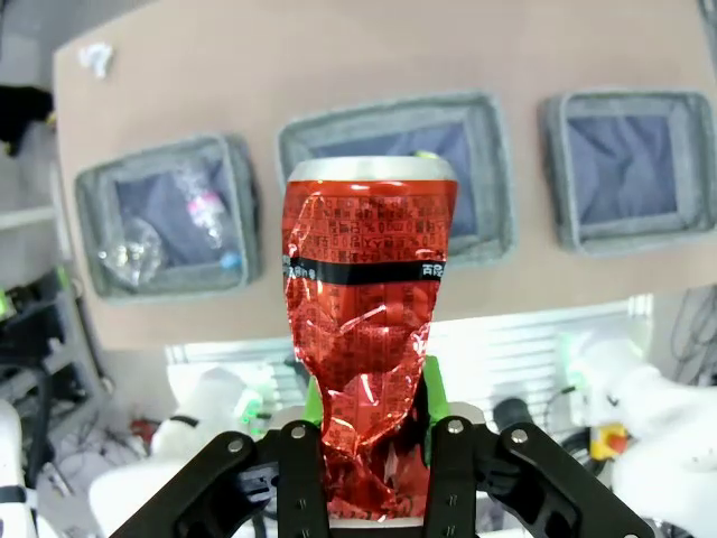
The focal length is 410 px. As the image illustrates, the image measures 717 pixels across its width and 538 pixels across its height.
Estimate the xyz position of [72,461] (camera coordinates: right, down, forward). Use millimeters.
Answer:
(-1838, 1186, 2003)

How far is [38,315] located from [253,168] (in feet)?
5.011

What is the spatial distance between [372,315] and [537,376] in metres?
0.797

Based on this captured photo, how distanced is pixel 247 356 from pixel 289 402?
131mm

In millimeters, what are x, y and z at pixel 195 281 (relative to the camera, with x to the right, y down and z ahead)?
(-258, 7, 623)

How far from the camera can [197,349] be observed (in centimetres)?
82.1

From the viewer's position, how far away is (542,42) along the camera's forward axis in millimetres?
491

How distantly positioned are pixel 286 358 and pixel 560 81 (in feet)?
2.260

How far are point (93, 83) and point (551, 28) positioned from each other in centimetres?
76.2

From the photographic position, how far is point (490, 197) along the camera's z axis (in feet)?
1.784

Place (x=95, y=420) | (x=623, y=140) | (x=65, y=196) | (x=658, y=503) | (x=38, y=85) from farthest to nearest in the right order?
(x=95, y=420), (x=38, y=85), (x=65, y=196), (x=623, y=140), (x=658, y=503)

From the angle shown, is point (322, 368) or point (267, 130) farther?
point (267, 130)

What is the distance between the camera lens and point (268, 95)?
0.551m

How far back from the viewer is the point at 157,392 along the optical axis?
174.4cm

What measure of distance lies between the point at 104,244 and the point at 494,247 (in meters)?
0.618

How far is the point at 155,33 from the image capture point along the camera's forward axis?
20.99 inches

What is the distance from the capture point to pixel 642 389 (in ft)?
1.763

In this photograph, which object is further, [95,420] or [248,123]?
[95,420]

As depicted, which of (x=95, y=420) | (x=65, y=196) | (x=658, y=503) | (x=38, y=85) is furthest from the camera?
(x=95, y=420)

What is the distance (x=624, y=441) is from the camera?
2.313ft

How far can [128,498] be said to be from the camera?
0.457 m

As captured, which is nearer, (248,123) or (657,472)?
(657,472)

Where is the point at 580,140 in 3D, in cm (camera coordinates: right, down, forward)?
(32.8, -20.0, 51.5)
